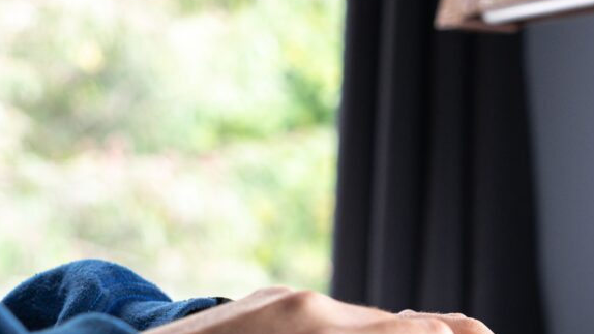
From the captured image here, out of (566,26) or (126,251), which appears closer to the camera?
(566,26)

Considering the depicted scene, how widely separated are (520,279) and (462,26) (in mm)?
905

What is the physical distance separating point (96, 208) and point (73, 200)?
80mm

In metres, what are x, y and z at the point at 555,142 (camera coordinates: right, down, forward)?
(0.48, -0.05, 2.14)

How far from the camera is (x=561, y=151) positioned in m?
2.13

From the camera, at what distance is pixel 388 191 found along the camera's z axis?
2151 mm

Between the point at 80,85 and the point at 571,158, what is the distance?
7.85 ft

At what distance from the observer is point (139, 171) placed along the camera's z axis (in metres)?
4.11

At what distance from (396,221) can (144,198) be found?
2.05 metres

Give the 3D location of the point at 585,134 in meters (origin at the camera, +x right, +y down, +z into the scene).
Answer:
(0.52, -0.06, 2.06)

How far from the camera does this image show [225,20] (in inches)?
162

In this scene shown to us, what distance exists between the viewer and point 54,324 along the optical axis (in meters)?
0.76

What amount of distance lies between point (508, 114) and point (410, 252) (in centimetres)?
32

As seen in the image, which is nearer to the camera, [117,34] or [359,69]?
[359,69]

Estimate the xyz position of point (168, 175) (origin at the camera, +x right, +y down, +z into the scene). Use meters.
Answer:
(-0.44, 0.03, 4.10)

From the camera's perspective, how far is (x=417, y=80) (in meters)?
2.18

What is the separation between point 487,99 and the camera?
217cm

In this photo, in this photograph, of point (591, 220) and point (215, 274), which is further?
point (215, 274)

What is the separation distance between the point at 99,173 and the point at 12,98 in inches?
15.0

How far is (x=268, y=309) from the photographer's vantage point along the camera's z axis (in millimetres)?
522
